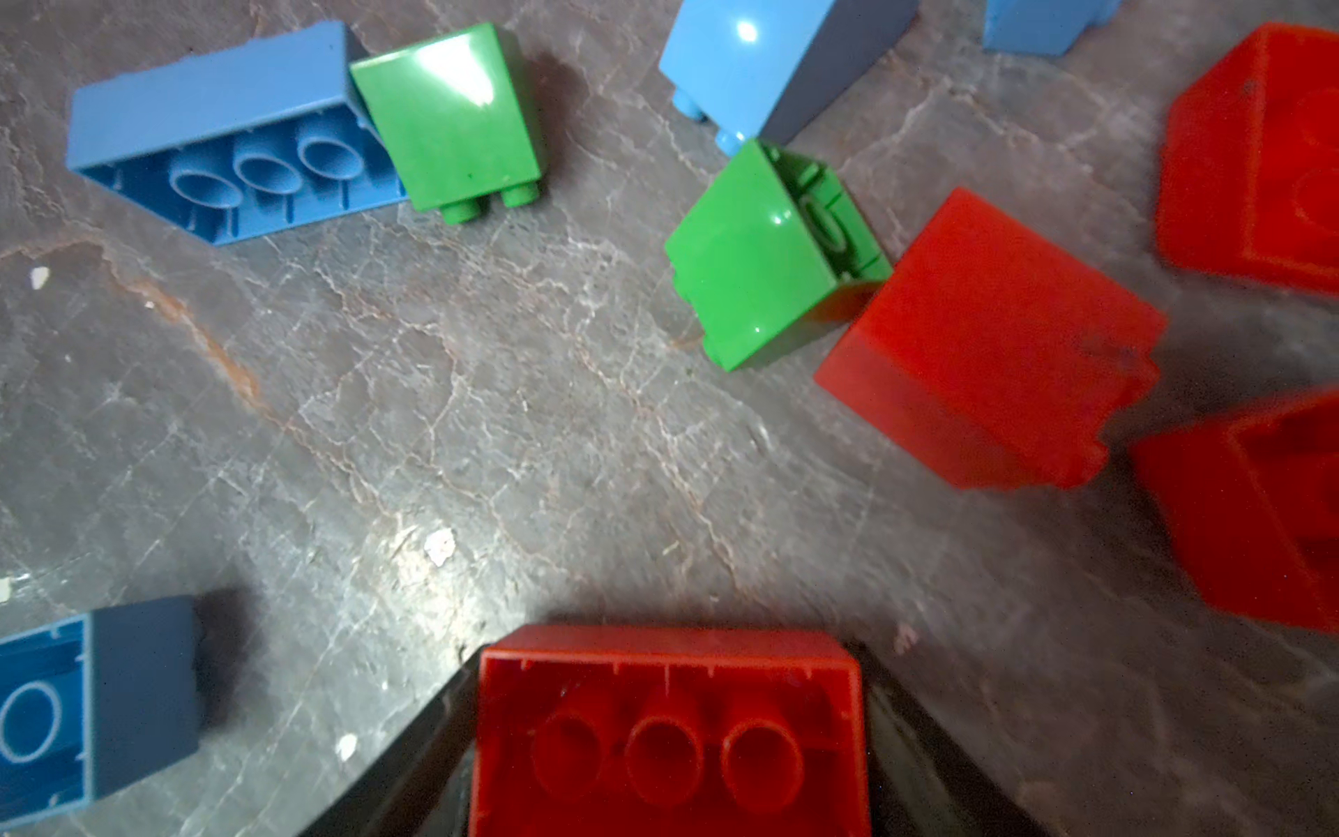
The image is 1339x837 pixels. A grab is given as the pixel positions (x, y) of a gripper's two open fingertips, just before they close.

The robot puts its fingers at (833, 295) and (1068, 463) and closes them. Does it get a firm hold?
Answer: No

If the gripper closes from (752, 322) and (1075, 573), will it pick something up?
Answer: No

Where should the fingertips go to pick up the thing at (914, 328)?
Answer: [[870, 239], [1034, 516]]

